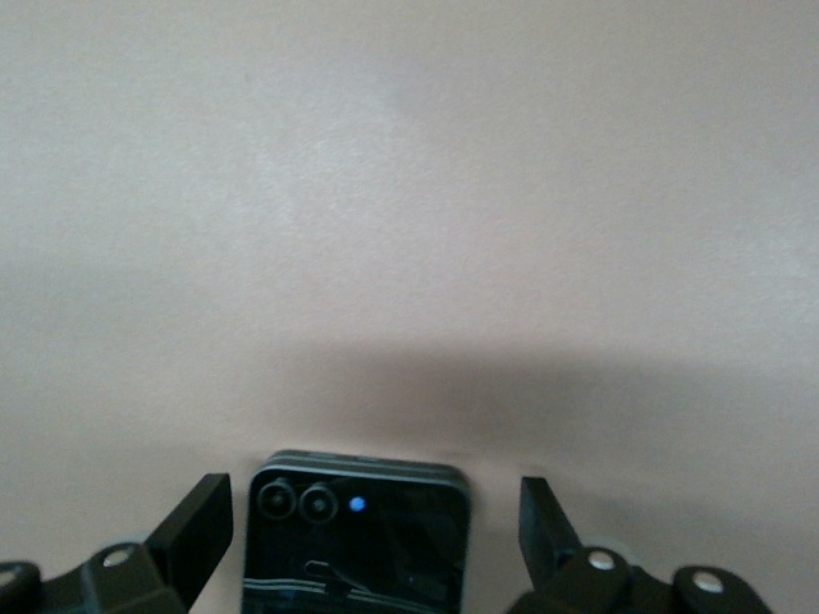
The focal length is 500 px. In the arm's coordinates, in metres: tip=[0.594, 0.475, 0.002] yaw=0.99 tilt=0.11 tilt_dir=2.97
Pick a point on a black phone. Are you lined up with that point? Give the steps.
Black phone: at (356, 539)
Where the gripper would land: (380, 489)
Error right in the picture ≈ -0.008 m
Error up in the picture ≈ -0.014 m
Picture right, in the arm's axes = (cos(yaw), sin(yaw)) = (cos(0.99), sin(0.99)) = (0.549, 0.836)
Picture up, in the arm's axes = (-sin(yaw), cos(yaw)) = (-0.836, 0.549)
Move = error right × picture right + error up × picture up = -0.008 × (0.549, 0.836) + (-0.014) × (-0.836, 0.549) = (0.007, -0.014) m
New position = tip + move = (0.594, 0.475) + (0.007, -0.014) = (0.601, 0.461) m
Length of the move = √(0.007² + (-0.014)²) = 0.016 m
Lined up (within 0.02 m)? 0.016 < 0.02, so yes
